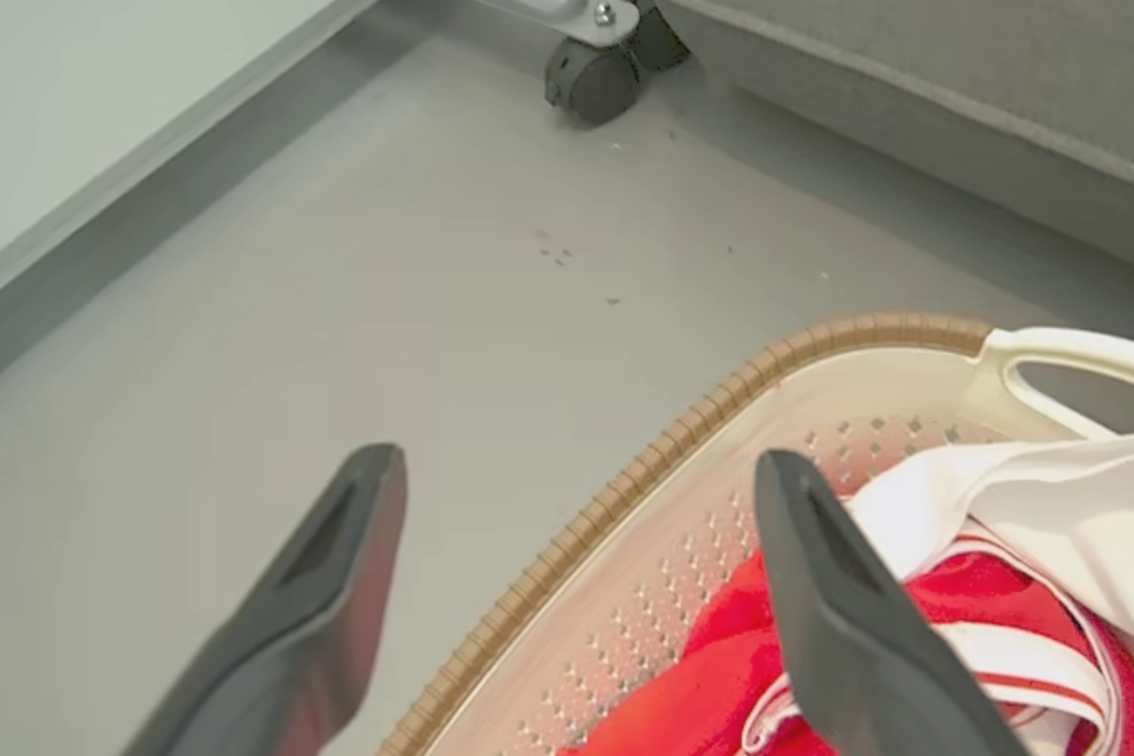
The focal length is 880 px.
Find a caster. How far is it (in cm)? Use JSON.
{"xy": [591, 70], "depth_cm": 58.1}
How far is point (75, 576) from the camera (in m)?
0.50
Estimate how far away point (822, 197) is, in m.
0.53
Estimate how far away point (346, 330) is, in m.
0.56
